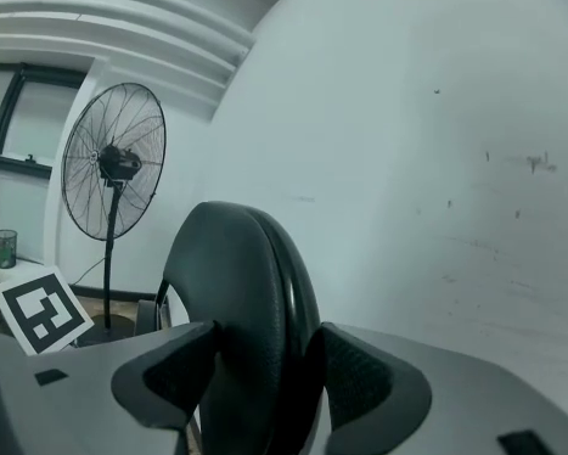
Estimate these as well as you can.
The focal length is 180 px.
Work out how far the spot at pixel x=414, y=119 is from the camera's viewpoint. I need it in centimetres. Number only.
17.1
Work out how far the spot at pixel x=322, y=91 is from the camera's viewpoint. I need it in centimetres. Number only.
30.4
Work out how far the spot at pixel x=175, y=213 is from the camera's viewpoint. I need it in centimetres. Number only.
122.6
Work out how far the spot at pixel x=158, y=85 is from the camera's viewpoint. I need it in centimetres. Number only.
100.8
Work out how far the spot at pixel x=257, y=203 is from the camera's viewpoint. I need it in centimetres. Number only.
40.1
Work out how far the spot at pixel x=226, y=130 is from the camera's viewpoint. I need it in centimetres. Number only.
79.0
